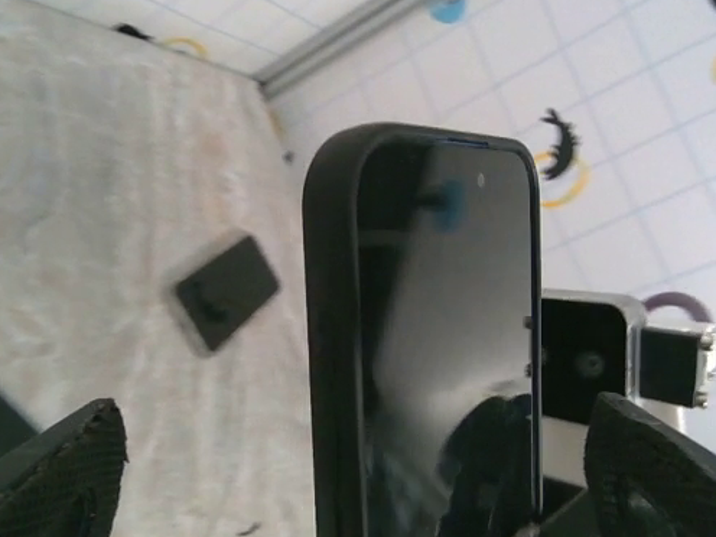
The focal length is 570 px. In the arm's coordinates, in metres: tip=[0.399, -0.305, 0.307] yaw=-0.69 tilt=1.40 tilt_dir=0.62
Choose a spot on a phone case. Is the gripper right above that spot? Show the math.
Phone case: at (331, 182)
Where the gripper would land: (355, 427)
Gap right in the picture ≈ -0.030 m
Gap up in the picture ≈ 0.023 m
Picture right, in the arm's axes = (cos(yaw), sin(yaw)) = (cos(-0.69), sin(-0.69)) = (0.771, -0.637)
Picture up, in the arm's axes = (-sin(yaw), cos(yaw)) = (0.637, 0.771)
Move = gap right × picture right + gap up × picture up = -0.030 × (0.771, -0.637) + 0.023 × (0.637, 0.771) = (-0.008, 0.037) m
Target = tip + move = (0.399, -0.305) + (-0.008, 0.037) = (0.391, -0.268) m
Distance to move = √((-0.008)² + 0.037²) = 0.038 m
Lined up (within 0.02 m)? 0.038 ≥ 0.02, so no
